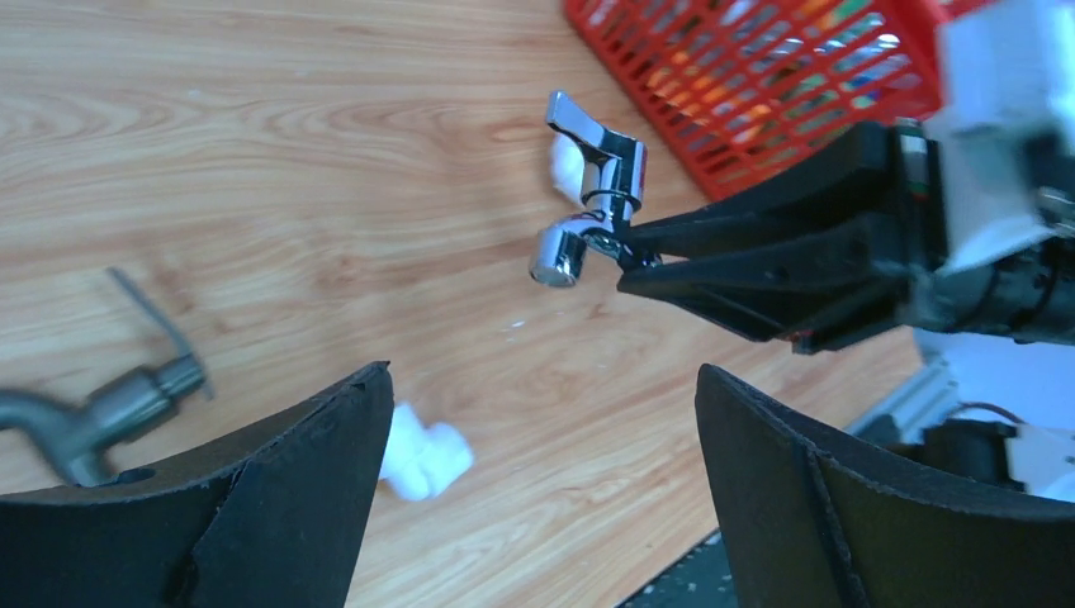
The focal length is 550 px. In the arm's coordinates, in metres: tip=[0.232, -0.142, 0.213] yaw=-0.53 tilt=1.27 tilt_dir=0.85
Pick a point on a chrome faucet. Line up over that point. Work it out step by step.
Chrome faucet: at (614, 152)
Where the gripper would land: (353, 432)
Offset right in the picture ≈ 0.061 m
Offset up in the picture ≈ 0.116 m
Picture right, in the arm's axes = (cos(yaw), sin(yaw)) = (cos(-0.53), sin(-0.53)) = (0.863, -0.506)
Picture up, in the arm's axes = (-sin(yaw), cos(yaw)) = (0.506, 0.863)
Move = offset right × picture right + offset up × picture up = 0.061 × (0.863, -0.506) + 0.116 × (0.506, 0.863) = (0.111, 0.069) m
New position = tip + move = (0.232, -0.142) + (0.111, 0.069) = (0.343, -0.073) m
Length of the move = √(0.111² + 0.069²) = 0.131 m
Lined up before moving (within 0.02 m)? 0.131 ≥ 0.02, so no
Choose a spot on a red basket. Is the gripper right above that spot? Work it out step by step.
Red basket: at (752, 75)
Where the gripper would land: (353, 432)
Offset right in the picture ≈ 0.241 m
Offset up in the picture ≈ 0.280 m
Picture right, in the arm's axes = (cos(yaw), sin(yaw)) = (cos(-0.53), sin(-0.53)) = (0.863, -0.506)
Picture up, in the arm's axes = (-sin(yaw), cos(yaw)) = (0.506, 0.863)
Move = offset right × picture right + offset up × picture up = 0.241 × (0.863, -0.506) + 0.280 × (0.506, 0.863) = (0.350, 0.120) m
New position = tip + move = (0.232, -0.142) + (0.350, 0.120) = (0.582, -0.022) m
Length of the move = √(0.350² + 0.120²) = 0.370 m
Lined up (within 0.02 m)? 0.370 ≥ 0.02, so no
